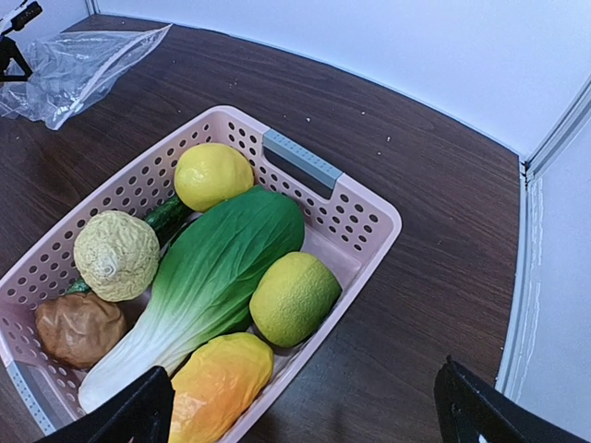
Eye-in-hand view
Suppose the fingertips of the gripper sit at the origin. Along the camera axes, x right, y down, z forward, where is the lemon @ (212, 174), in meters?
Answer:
(-0.076, -0.093, 0.167)
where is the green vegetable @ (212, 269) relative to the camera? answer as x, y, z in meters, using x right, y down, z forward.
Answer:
(-0.063, 0.037, 0.221)
